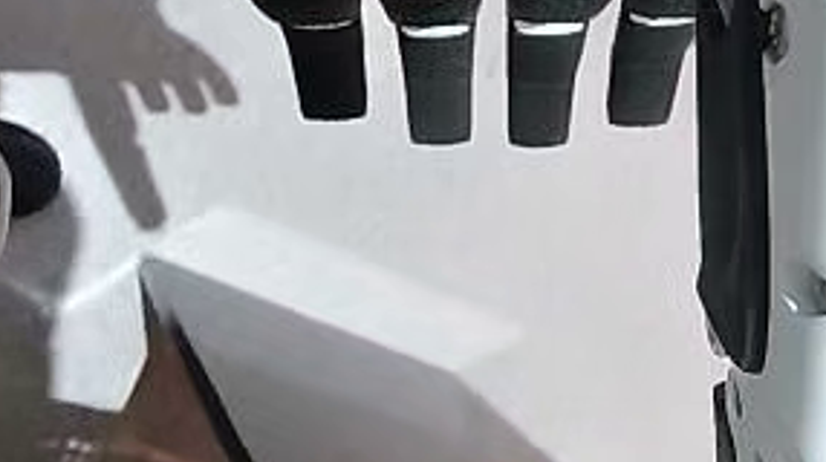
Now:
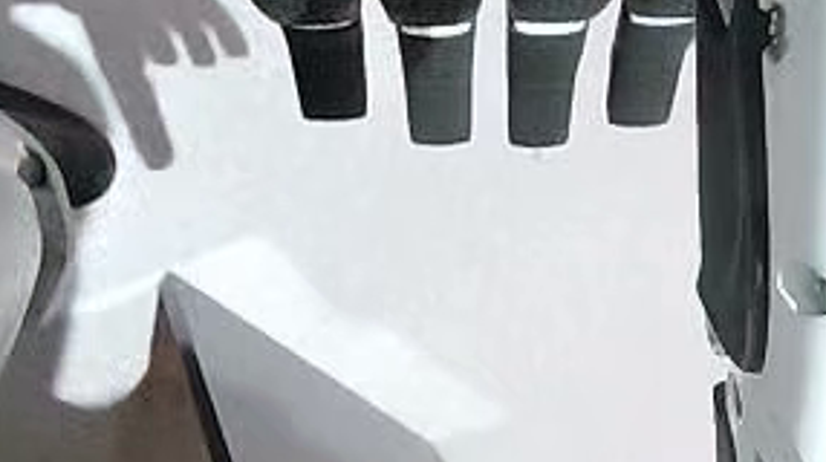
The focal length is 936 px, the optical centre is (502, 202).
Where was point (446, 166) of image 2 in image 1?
hidden
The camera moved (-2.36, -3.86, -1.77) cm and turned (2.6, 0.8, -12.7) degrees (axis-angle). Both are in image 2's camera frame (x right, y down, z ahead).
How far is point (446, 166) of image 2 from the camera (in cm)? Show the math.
In image 1: hidden, so can't triangulate
Estimated depth ≈ 76.4 cm
